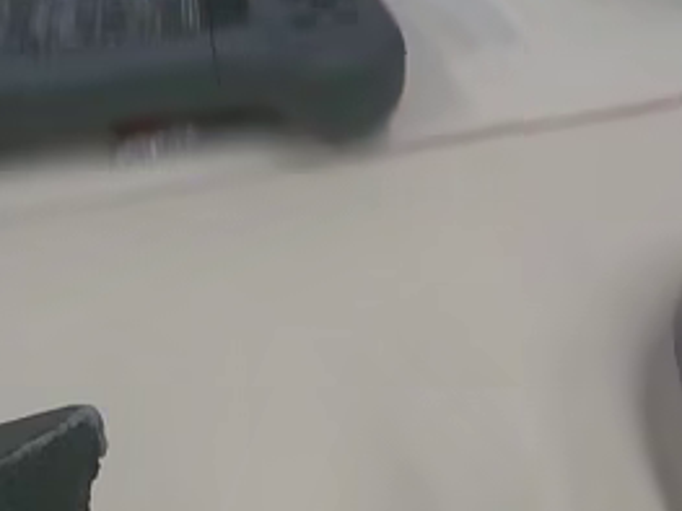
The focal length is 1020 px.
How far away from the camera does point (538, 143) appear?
321 mm

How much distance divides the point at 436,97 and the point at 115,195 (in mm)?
112

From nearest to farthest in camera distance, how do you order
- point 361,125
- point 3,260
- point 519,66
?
point 3,260
point 361,125
point 519,66

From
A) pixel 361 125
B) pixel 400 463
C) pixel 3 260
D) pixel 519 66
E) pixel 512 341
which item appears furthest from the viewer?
pixel 519 66

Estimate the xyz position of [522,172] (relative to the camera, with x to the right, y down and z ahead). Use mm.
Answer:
(55, -24, 309)

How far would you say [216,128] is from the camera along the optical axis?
0.337 m

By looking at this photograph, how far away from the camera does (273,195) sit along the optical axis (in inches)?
12.04

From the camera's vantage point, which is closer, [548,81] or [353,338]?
[353,338]

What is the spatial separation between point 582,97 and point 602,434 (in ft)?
0.513

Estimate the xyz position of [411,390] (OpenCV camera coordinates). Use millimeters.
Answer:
(16, 31, 231)

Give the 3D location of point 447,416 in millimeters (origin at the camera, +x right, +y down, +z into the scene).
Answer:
(24, 36, 224)

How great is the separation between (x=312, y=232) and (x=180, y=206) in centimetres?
4.2

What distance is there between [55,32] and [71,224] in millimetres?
63

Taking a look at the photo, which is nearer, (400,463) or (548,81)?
(400,463)

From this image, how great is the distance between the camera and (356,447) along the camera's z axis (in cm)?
21.8

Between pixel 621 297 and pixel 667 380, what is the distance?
0.030 meters

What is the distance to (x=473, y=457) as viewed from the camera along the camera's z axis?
0.700 ft

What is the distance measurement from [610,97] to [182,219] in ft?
0.481

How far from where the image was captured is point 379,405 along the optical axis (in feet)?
0.748

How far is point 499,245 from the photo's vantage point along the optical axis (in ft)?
0.909

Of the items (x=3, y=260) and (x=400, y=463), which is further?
(x=3, y=260)

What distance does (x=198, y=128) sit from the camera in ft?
1.093

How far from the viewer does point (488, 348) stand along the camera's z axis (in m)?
0.241
